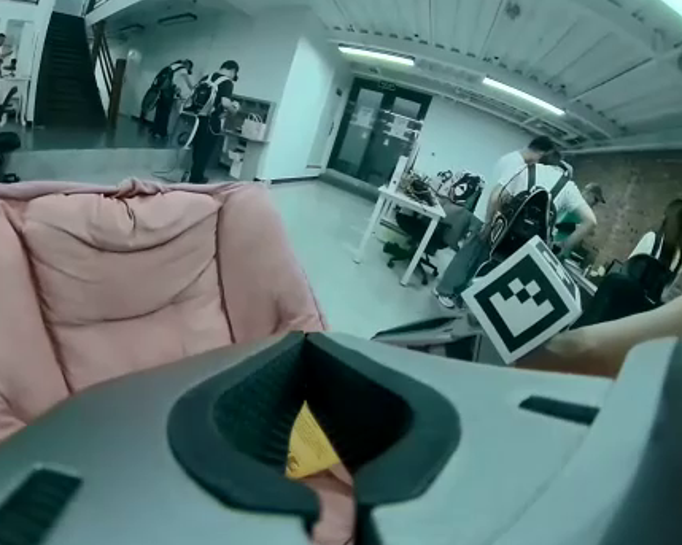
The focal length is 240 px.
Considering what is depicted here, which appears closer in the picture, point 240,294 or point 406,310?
point 240,294

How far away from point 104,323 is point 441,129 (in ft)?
17.332

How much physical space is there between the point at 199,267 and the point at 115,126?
4689mm

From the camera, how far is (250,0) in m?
1.891

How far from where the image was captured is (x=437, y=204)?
2097mm

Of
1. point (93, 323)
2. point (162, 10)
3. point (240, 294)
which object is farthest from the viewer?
point (162, 10)

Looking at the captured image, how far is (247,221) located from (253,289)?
0.493 ft

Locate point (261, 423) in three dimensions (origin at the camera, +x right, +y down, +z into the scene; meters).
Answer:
(-0.027, 0.058, 0.083)

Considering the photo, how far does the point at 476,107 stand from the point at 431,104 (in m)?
0.855

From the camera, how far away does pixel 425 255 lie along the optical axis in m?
2.680

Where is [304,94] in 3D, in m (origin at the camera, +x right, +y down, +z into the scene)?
(-0.513, -2.818, 3.116)

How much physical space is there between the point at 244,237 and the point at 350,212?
11.085 ft

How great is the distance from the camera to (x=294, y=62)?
2536 millimetres

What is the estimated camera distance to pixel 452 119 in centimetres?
392.3

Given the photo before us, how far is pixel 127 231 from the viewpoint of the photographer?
30.6cm

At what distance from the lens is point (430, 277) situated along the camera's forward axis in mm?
2719

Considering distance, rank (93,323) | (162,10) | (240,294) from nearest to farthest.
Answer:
1. (93,323)
2. (240,294)
3. (162,10)

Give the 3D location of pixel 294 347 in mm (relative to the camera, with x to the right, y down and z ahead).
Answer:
(-19, 32, 103)

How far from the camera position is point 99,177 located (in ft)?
5.733

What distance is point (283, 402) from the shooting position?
98 mm

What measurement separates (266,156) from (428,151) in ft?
10.454

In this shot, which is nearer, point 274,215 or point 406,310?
point 274,215

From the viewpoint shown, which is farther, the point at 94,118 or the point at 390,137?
the point at 390,137
